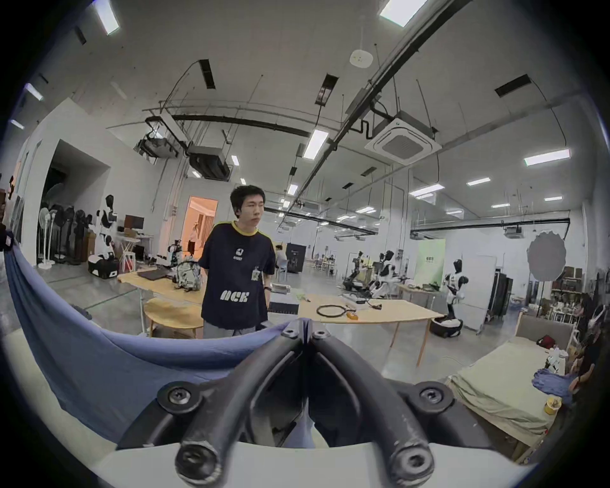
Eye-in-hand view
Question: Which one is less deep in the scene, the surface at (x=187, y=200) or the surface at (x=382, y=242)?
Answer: The surface at (x=187, y=200), by the look of it.

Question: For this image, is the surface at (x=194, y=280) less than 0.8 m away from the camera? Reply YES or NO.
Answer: NO

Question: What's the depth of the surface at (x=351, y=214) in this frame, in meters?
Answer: Around 7.6 m.

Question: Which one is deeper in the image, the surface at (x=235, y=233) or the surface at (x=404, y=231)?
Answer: That would be the surface at (x=404, y=231).

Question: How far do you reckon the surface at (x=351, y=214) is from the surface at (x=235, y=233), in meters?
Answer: Somewhere around 7.1 m.

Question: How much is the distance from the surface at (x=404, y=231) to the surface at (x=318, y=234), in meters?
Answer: My estimate is 3.6 m.

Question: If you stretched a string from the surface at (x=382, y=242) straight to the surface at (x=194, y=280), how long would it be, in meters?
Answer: Estimated: 6.2 m.

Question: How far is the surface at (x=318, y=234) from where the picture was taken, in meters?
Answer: Estimated at 7.8 m.

